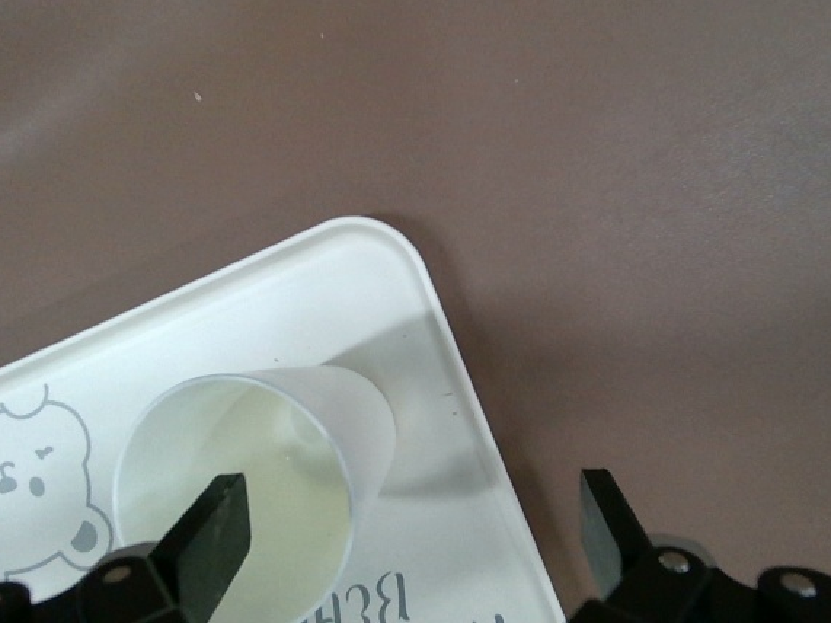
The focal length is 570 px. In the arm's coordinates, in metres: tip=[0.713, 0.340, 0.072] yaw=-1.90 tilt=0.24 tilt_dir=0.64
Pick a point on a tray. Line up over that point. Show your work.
Tray: at (339, 294)
Going straight down, the gripper lands at: (458, 422)
Error right in the picture ≈ -0.051 m
Error up in the picture ≈ 0.053 m
Picture right, in the arm's axes = (cos(yaw), sin(yaw)) = (cos(-1.90), sin(-1.90)) = (-0.323, -0.946)
Picture up, in the arm's axes = (-sin(yaw), cos(yaw)) = (0.946, -0.323)
Move = error right × picture right + error up × picture up = -0.051 × (-0.323, -0.946) + 0.053 × (0.946, -0.323) = (0.067, 0.031) m
Target = tip + move = (0.713, 0.340) + (0.067, 0.031) = (0.780, 0.371) m
Distance to move = √(0.067² + 0.031²) = 0.074 m
Lined up already (within 0.02 m)? 0.074 ≥ 0.02, so no
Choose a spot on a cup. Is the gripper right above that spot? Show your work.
Cup: at (310, 466)
Going straight down, the gripper lands at: (458, 422)
Error right in the picture ≈ -0.064 m
Error up in the picture ≈ -0.021 m
Picture right, in the arm's axes = (cos(yaw), sin(yaw)) = (cos(-1.90), sin(-1.90)) = (-0.323, -0.946)
Picture up, in the arm's axes = (-sin(yaw), cos(yaw)) = (0.946, -0.323)
Move = error right × picture right + error up × picture up = -0.064 × (-0.323, -0.946) + (-0.021) × (0.946, -0.323) = (0.001, 0.067) m
Target = tip + move = (0.713, 0.340) + (0.001, 0.067) = (0.714, 0.407) m
Distance to move = √(0.001² + 0.067²) = 0.067 m
Lined up (within 0.02 m)? 0.067 ≥ 0.02, so no
